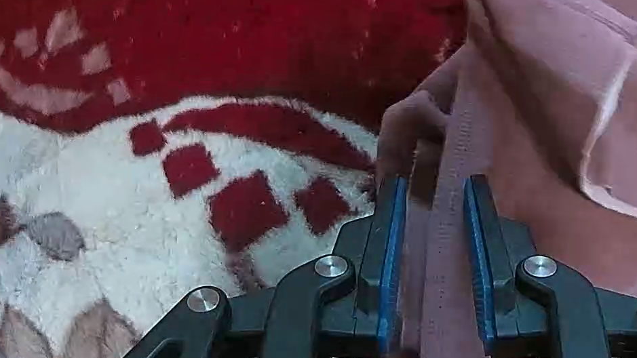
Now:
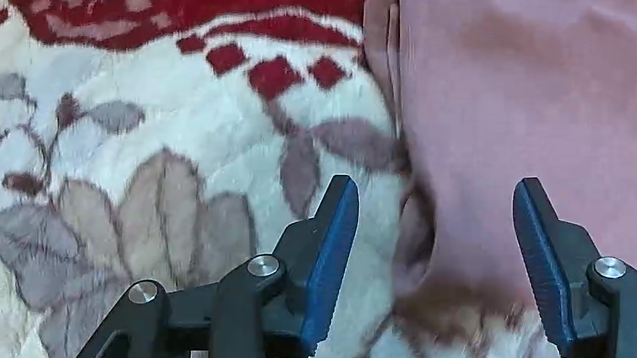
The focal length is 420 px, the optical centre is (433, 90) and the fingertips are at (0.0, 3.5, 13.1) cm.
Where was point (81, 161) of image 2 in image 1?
[21, 287]
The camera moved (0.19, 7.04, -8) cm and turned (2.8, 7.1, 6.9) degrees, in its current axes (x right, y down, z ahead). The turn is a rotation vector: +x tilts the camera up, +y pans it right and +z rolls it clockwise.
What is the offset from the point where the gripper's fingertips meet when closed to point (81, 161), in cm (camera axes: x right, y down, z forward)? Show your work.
Match in image 1: (21, 287)
Lens distortion: too large to triangulate
Depth by eye: about 14.2 cm
Right of the camera: about -16.4 cm
Down from the camera: about 3.3 cm
Offset = (right, down, depth) - fingertips = (-16.4, 3.3, 14.2) - (0.0, 3.5, 13.1) = (-16.4, -0.2, 1.1) cm
Between the fingers? no
